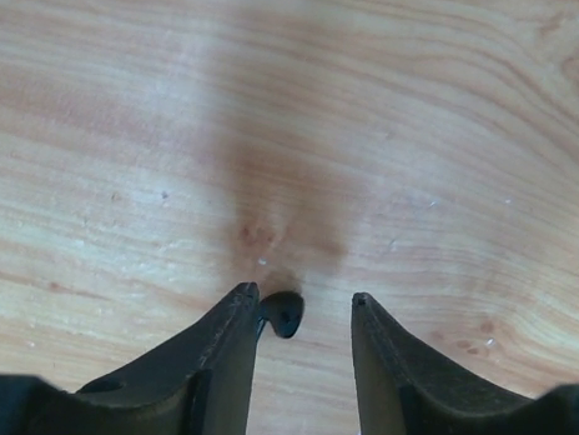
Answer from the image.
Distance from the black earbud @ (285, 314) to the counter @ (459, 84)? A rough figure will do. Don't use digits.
Ninety-three millimetres.

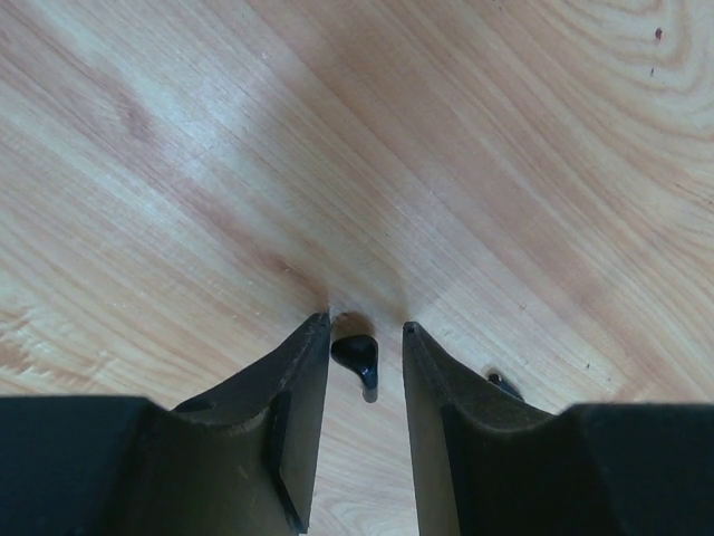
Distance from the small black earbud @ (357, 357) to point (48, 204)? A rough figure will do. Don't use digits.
One hundred five millimetres.

